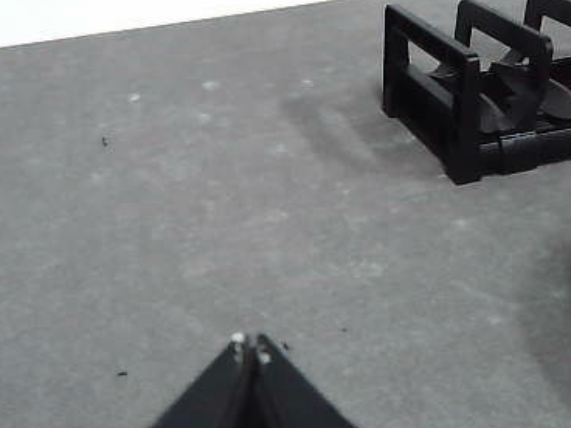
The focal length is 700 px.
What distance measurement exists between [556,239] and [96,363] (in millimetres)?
239

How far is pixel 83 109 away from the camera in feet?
1.823

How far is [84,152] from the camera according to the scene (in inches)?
19.22

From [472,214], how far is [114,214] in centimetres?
20.7

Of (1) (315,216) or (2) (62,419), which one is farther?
(1) (315,216)

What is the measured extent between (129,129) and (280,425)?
1.472 ft

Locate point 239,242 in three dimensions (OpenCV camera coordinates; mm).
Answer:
(-25, 16, 384)

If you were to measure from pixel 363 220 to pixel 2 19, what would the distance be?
1.593 ft

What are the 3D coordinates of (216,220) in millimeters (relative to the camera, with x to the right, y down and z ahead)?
(-40, 4, 404)

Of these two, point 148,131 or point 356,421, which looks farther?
point 148,131

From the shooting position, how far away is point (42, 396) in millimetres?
293

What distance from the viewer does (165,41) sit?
2.283ft

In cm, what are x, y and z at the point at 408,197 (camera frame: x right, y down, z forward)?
(7.2, -1.0, 41.6)

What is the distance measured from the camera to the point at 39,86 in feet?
1.992

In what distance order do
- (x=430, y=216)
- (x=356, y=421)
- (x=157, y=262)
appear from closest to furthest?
(x=356, y=421), (x=157, y=262), (x=430, y=216)

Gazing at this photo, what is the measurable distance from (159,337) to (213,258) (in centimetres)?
6.4

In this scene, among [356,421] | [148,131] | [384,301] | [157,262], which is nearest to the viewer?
[356,421]

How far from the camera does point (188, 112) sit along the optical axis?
0.539m

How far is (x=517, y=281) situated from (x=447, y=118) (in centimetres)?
12.4

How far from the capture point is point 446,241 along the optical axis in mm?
377

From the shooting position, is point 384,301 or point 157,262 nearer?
point 384,301

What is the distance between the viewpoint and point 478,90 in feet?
1.322

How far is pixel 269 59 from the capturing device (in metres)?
0.634
